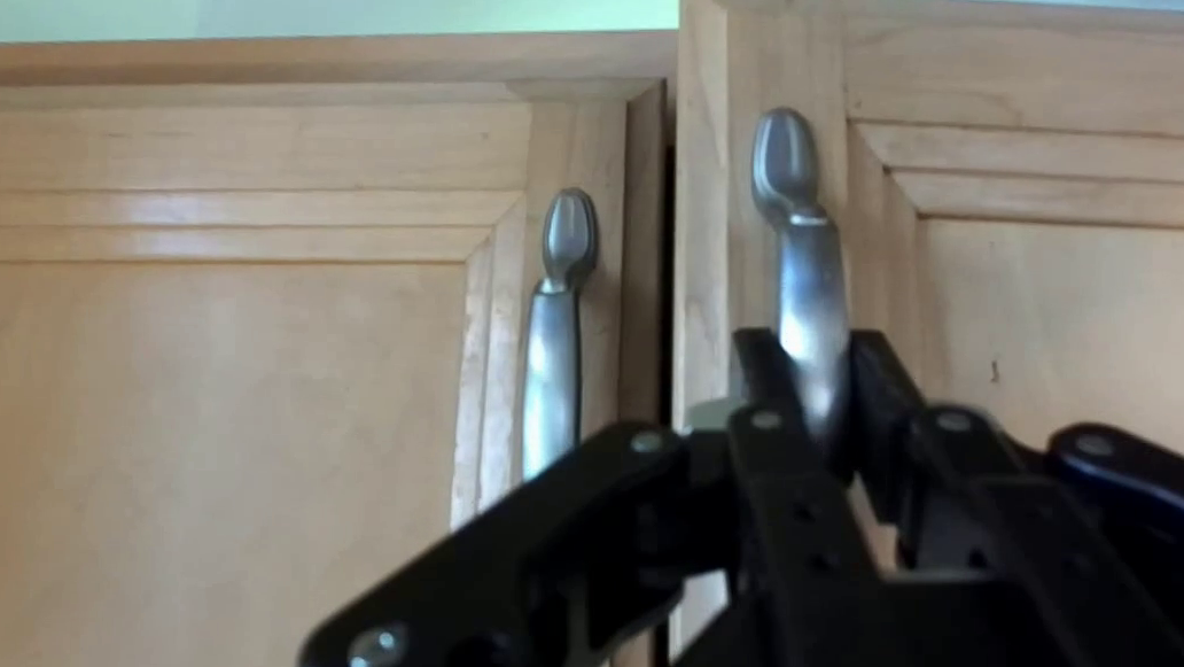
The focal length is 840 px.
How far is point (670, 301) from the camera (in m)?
0.231
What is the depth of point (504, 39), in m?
0.272
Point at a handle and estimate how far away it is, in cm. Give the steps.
Pixel: (812, 330)
Endpoints: (778, 285), (842, 273)
Apparent size = sqrt((842 - 778)^2 + (285 - 273)^2) = 65 px
True size ≈ 1.3 cm
Depth = focal length * true size / apparent size = 840 * 1.3 / 65 = 16.8 cm
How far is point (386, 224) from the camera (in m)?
0.243
